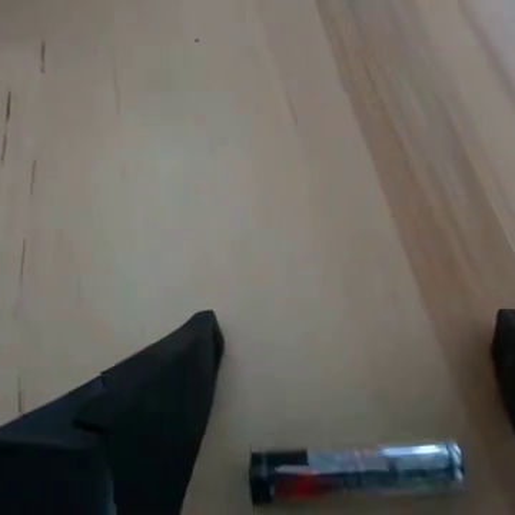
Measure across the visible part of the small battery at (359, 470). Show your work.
True size ~ 3.6 cm
Endpoints: (249, 479), (464, 462)
Size in the image = sqrt((464 - 249)**2 + (479 - 462)**2) = 216 px
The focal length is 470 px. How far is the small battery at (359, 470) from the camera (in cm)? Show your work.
Depth = focal length * true size / size in the image = 470 * 3.6 / 216 = 7.8 cm
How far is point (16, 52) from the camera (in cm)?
11.3
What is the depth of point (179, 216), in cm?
9.8
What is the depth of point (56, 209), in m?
0.099
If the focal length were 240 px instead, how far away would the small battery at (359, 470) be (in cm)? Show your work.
Depth = focal length * true size / size in the image = 240 * 3.6 / 216 = 4.0 cm
